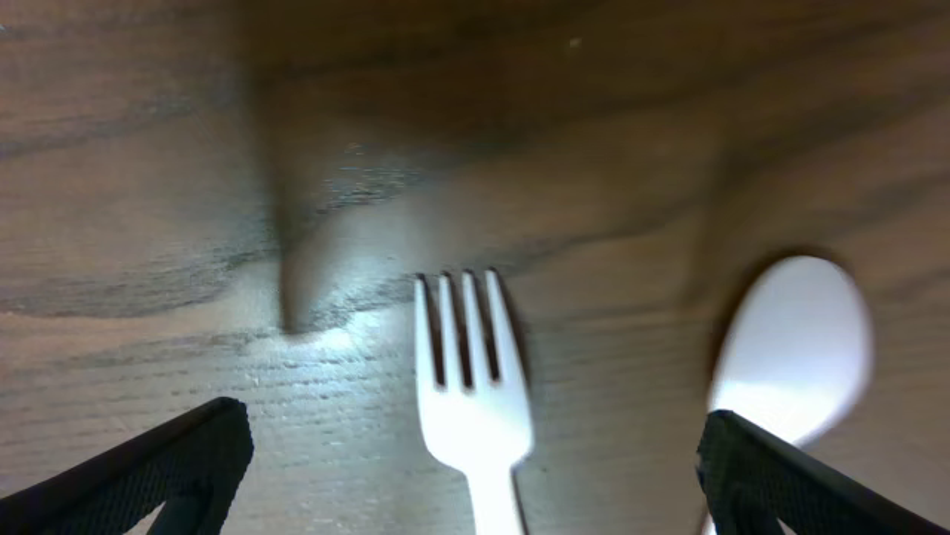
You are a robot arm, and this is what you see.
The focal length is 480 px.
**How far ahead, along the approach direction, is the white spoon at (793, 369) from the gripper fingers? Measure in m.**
Approximately 0.023 m

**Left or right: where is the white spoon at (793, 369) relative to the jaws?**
Right

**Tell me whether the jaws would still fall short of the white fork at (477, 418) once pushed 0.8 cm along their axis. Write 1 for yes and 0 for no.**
1

